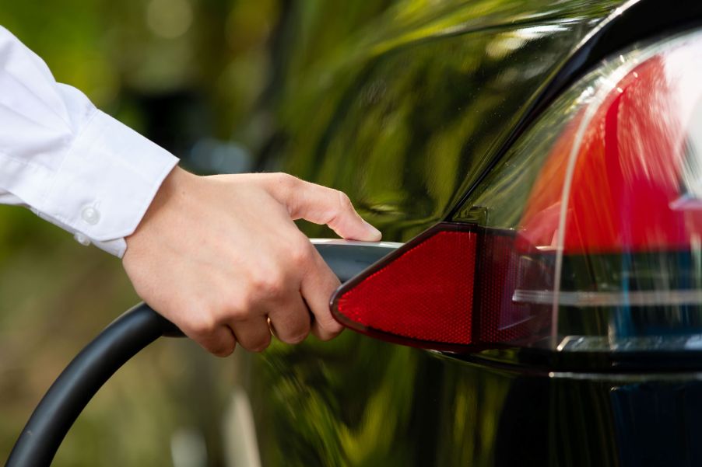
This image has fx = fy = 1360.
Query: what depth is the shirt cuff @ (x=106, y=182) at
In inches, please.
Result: 35.1 in.
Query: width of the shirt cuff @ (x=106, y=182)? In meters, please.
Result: 0.080 m.
